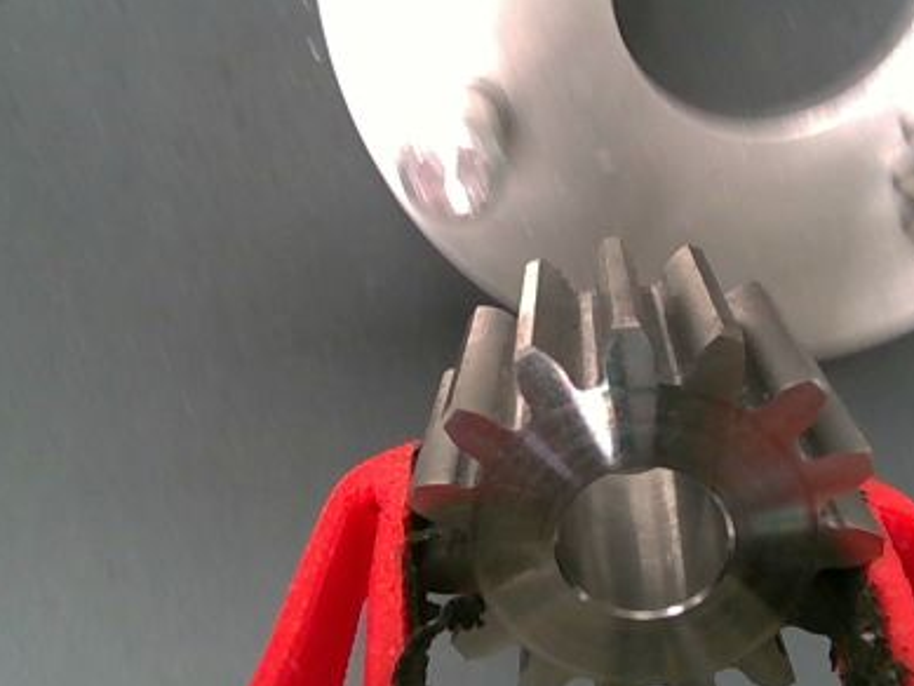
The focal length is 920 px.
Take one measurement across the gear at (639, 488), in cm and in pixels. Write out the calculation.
Real span ≈ 4.0 cm
Endpoints: (522, 661), (767, 300)
Apparent span = √((767 − 522)² + (661 − 300)²) = 436 px
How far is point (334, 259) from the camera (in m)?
0.166
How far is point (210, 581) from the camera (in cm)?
19.6
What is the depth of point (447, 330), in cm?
17.3
